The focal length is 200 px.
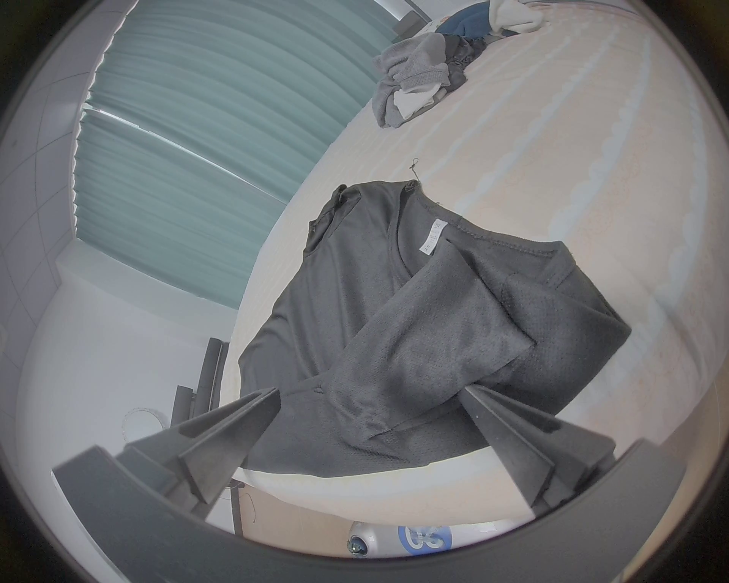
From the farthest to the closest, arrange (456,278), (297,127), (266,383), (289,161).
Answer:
(289,161), (297,127), (266,383), (456,278)

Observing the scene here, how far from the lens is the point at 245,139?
1116 mm

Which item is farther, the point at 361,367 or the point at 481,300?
the point at 361,367

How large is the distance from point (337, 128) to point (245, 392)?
5.482ft

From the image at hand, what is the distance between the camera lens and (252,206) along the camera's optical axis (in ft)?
5.000

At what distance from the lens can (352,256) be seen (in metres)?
0.252

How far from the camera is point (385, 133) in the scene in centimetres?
36.8

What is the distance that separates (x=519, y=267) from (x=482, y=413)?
85 mm

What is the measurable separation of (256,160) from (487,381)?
1.827 m

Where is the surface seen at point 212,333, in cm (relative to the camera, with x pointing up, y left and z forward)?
(-50.3, 180.5, 197.2)

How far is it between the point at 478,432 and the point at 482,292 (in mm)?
79

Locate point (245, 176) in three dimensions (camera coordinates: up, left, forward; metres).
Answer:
(0.934, 0.968, 1.321)

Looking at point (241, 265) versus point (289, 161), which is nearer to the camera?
point (289, 161)

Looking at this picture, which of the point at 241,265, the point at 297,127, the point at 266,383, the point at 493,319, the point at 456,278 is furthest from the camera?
the point at 241,265

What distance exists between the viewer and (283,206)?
1591 millimetres

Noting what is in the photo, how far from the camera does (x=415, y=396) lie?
108mm

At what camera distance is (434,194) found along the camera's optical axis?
0.604ft

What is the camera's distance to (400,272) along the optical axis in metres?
0.170

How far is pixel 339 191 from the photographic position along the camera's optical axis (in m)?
0.361

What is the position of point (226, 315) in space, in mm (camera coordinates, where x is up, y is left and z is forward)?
(-312, 1760, 2218)

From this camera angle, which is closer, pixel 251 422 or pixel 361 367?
pixel 251 422

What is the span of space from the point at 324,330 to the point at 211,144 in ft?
5.967

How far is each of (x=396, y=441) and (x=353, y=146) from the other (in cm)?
70.0
